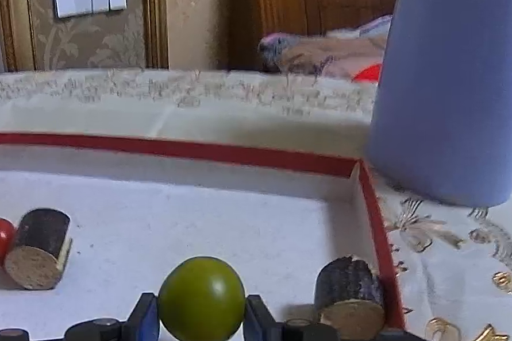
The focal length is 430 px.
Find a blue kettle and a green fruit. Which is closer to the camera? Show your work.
Blue kettle: pixel (466, 65), depth ~ 26.1 cm
Green fruit: pixel (201, 309), depth ~ 13.1 cm
Depths: 13.1 < 26.1
Closer: green fruit
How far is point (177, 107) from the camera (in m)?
0.466
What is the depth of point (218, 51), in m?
1.212
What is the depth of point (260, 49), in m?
1.092
